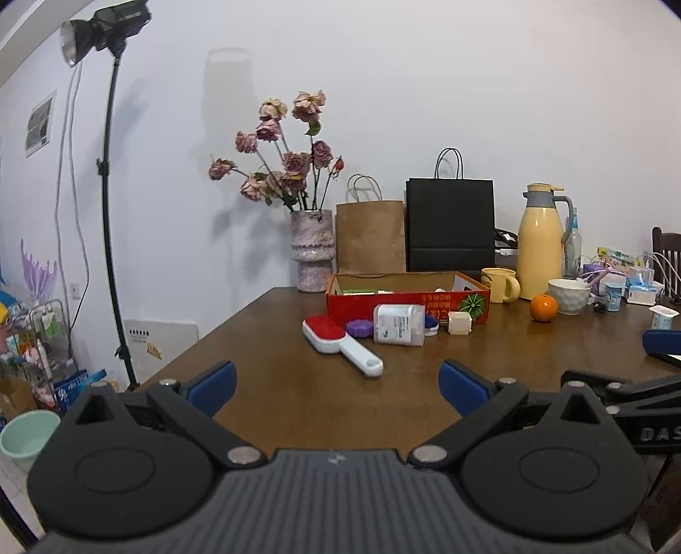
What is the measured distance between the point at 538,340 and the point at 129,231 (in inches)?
56.09

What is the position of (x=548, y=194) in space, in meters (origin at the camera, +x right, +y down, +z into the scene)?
(0.555, -0.235, 0.681)

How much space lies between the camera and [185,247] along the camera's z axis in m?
1.089

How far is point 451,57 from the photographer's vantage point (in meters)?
0.828

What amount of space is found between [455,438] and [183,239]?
1206mm

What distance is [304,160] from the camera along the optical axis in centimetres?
77.5

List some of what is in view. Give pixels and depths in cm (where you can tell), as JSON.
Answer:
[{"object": "purple disc", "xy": [360, 327], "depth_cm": 56.0}, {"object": "red cardboard box", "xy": [409, 301]}, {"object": "white bottle", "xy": [398, 324], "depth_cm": 51.0}, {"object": "brown wooden table", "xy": [298, 384], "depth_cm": 41.1}]

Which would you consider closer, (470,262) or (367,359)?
(367,359)

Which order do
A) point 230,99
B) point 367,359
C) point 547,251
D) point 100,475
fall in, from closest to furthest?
point 100,475, point 367,359, point 547,251, point 230,99

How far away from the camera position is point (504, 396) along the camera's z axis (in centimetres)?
8.3

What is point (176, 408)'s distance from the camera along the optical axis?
0.075 meters

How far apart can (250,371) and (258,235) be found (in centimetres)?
68.2

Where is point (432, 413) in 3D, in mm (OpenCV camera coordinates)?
(106, 145, 326)

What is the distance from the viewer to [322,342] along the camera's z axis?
49.7 centimetres

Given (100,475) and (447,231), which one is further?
(447,231)

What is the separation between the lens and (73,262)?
1.194m

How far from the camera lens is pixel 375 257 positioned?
0.926 m

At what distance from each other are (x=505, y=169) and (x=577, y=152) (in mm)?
330
